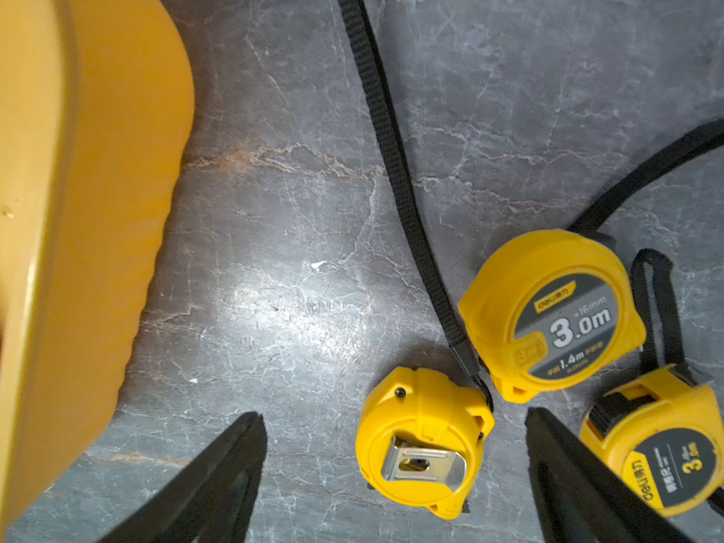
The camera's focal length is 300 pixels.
remaining fingertip advance to the black strap at (397, 150): 6.7 cm
alignment offset from the tool axis to the black strap at (397, 150): 0.1 cm to the right, then 7.1 cm up
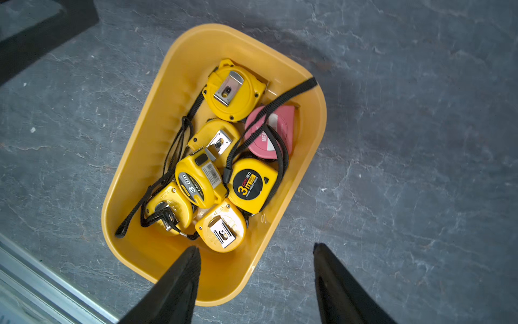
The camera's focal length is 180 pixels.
remaining fingertip advance to the pink tape measure at (281, 118): 14.4 cm
alignment offset from the tool axis to the pink tape measure at (281, 118): 2.9 cm to the right, then 3.1 cm up
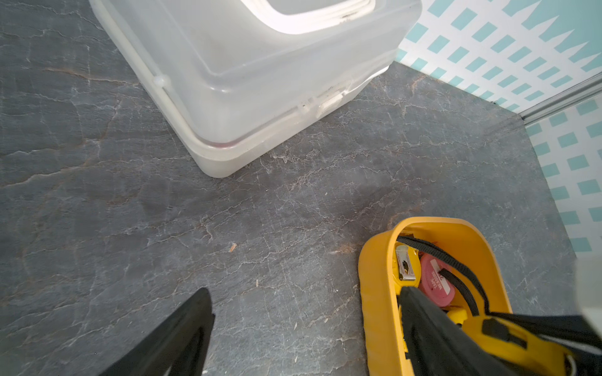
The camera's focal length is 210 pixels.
remaining fingertip advance to the black strap at (421, 244): 12.8 cm
